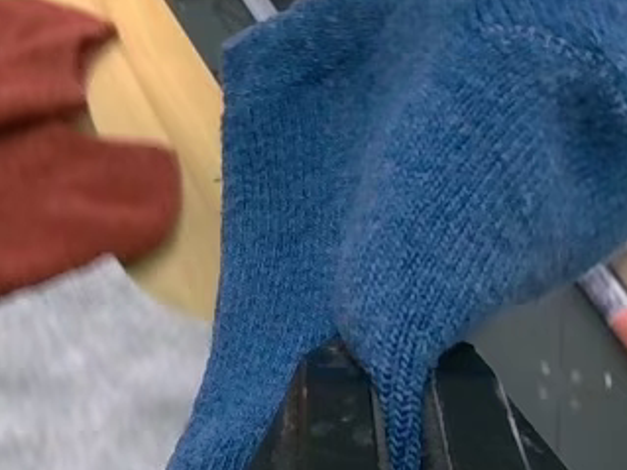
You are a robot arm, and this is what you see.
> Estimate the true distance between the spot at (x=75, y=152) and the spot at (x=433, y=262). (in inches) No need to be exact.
About 9 in.
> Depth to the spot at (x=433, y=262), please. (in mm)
About 82 mm.
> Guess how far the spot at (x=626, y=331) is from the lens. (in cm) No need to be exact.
About 107 cm.
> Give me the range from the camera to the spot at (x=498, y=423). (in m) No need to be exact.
About 0.07 m.
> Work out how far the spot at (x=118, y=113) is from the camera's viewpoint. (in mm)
About 319 mm.
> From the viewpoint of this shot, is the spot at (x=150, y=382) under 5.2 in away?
Nope.
